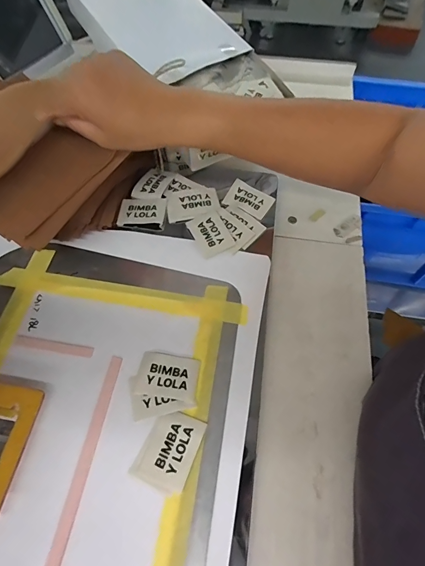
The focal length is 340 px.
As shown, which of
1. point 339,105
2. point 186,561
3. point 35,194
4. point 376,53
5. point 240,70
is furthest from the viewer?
point 376,53

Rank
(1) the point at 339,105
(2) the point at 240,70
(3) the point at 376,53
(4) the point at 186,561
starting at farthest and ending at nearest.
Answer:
(3) the point at 376,53 > (2) the point at 240,70 > (1) the point at 339,105 > (4) the point at 186,561

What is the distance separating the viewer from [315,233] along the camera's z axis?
1.464ft

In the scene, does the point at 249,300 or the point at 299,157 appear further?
the point at 249,300

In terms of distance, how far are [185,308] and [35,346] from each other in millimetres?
159

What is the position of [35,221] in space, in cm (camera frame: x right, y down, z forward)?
(-19.1, -6.6, 37.2)

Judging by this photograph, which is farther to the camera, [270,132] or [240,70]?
[240,70]

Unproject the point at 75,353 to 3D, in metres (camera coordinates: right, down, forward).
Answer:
(-0.139, 0.072, 0.349)

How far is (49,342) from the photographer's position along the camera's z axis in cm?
35.6

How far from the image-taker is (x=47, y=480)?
11.53 inches

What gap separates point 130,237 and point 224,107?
18.7 centimetres

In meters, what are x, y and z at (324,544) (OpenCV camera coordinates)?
(0.094, 0.220, 0.290)

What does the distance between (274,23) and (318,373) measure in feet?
8.77

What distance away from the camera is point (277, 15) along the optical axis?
2.23m

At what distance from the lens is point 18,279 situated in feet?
1.29

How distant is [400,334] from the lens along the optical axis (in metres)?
0.28

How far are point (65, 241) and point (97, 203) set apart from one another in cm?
6.1

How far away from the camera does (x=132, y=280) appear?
0.39 m

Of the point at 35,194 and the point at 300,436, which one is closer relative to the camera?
the point at 300,436

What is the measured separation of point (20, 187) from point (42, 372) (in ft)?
0.63

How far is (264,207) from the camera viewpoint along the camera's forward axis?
44.3 centimetres

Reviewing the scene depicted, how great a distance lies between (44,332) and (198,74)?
377 millimetres

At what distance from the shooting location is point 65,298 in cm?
38.1
